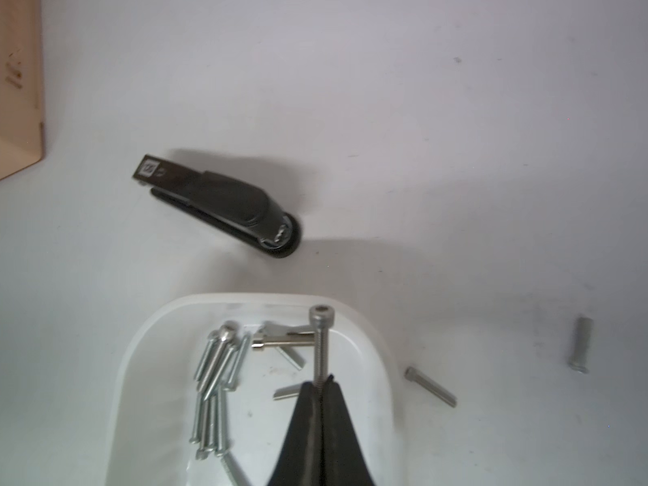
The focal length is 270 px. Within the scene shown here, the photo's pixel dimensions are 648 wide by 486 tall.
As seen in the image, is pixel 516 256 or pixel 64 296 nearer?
pixel 516 256

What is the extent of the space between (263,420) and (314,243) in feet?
0.422

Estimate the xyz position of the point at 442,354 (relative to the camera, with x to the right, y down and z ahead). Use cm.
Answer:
(8.2, 7.2, 19.3)

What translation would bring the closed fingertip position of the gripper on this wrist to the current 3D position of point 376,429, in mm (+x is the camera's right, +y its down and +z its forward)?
(38, 65, 87)

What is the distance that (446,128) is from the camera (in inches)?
9.25

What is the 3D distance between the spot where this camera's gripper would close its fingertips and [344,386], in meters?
0.111

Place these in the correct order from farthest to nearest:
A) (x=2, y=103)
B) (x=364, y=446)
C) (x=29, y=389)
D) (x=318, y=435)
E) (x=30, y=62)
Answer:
(x=30, y=62)
(x=2, y=103)
(x=29, y=389)
(x=364, y=446)
(x=318, y=435)

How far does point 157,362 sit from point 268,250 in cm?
10.4

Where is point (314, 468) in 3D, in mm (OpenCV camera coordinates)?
(-2, 49, 64)

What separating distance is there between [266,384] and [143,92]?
310 mm

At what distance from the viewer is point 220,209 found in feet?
0.594

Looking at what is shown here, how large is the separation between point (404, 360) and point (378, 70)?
0.776 feet

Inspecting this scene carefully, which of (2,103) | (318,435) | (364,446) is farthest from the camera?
(2,103)

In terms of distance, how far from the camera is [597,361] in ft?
0.600

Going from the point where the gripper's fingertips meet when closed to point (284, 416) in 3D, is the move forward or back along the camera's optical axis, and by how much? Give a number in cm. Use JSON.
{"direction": "forward", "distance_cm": 10.0}

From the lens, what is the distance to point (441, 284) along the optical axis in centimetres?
20.5

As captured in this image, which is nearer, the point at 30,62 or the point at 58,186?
the point at 58,186

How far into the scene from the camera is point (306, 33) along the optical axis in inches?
11.04

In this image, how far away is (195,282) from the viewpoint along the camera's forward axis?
0.230 meters

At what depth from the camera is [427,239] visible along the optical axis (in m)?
0.214

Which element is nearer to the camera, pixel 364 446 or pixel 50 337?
pixel 364 446

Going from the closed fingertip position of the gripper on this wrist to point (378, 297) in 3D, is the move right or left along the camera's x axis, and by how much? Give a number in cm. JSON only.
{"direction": "right", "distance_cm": 4.4}

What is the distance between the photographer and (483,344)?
0.631ft

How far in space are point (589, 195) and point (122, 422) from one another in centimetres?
34.2

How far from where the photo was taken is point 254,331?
0.212m

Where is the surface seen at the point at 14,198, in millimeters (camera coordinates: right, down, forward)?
(-336, -45, 280)

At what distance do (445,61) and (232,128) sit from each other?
206 millimetres
